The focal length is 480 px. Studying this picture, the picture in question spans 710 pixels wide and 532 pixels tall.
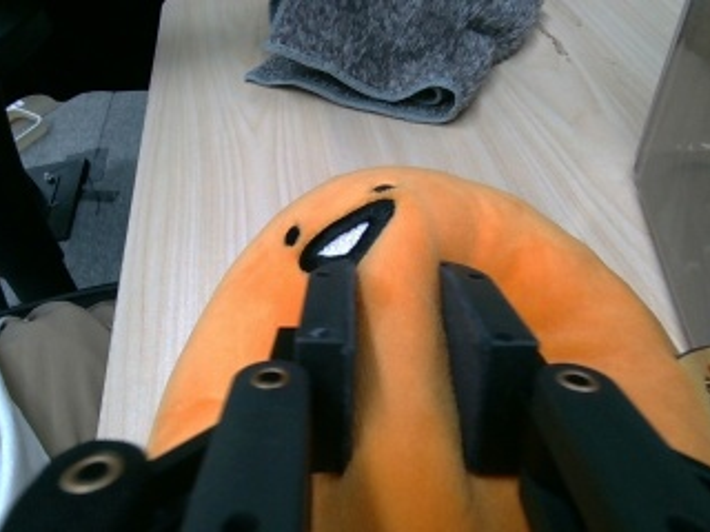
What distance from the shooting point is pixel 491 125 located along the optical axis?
0.263 meters

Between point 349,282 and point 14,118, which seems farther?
point 14,118

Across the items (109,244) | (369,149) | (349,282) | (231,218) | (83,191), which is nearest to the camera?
(349,282)

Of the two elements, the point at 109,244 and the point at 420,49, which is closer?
the point at 420,49

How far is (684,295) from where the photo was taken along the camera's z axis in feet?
0.585

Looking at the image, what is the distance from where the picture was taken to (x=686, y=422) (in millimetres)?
88

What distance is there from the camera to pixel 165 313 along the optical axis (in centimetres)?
20.7

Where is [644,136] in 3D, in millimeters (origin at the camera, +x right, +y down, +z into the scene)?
(130, -59, 218)

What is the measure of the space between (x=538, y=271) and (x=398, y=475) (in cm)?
8.3

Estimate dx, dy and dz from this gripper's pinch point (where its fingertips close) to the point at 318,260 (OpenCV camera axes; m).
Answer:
(-0.017, -0.008, 0.015)

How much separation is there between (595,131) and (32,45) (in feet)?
1.114

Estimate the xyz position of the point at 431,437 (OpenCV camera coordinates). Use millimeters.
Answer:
(13, 29, 82)

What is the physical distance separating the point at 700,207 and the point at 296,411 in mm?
171

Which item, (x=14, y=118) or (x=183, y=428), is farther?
(x=14, y=118)

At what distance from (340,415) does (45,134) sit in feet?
5.694

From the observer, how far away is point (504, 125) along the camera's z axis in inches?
10.32

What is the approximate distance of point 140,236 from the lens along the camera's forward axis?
23.7 centimetres

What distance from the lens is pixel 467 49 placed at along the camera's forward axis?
0.275 m

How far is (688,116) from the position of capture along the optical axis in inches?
6.98

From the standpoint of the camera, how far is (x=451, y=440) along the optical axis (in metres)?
0.083

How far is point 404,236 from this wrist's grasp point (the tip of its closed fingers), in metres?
0.018

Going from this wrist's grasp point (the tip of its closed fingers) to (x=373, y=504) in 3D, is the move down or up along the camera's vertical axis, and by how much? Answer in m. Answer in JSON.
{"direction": "down", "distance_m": 0.032}

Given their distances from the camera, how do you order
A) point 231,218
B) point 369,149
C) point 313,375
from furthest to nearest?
point 369,149 → point 231,218 → point 313,375

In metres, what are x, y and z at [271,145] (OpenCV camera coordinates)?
(-0.047, -0.068, 0.270)

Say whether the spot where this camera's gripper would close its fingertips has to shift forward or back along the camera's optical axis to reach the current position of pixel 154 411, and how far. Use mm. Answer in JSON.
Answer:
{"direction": "forward", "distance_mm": 68}

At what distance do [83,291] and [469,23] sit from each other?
15.57 inches

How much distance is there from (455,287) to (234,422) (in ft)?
0.171
